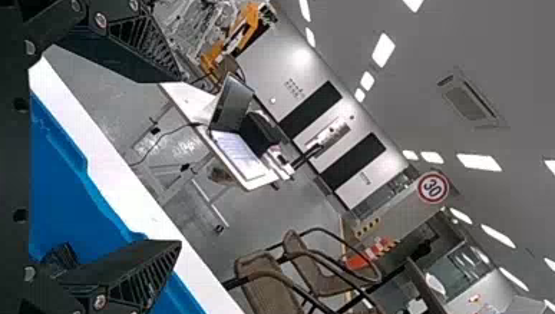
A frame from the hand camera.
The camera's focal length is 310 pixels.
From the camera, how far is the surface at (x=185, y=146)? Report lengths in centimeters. 297.0 centimeters.
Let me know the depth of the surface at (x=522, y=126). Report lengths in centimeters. 318.3 centimeters.
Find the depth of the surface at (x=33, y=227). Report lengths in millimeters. 299 millimeters.
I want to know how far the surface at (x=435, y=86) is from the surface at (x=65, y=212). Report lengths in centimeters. 483.5 centimeters.
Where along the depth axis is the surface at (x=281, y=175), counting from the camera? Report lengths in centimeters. 172.0 centimeters.
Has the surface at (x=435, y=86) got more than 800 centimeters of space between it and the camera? No.
